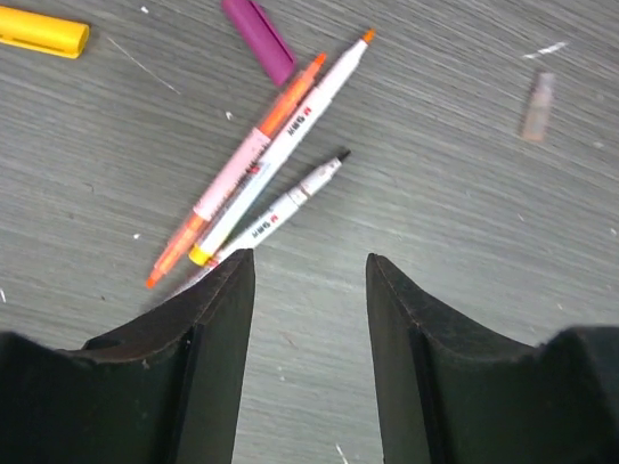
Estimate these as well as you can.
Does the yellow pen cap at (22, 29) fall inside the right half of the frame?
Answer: no
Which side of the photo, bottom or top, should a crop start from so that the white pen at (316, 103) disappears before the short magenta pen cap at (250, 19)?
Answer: bottom
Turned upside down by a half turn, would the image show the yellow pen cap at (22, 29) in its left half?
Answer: no
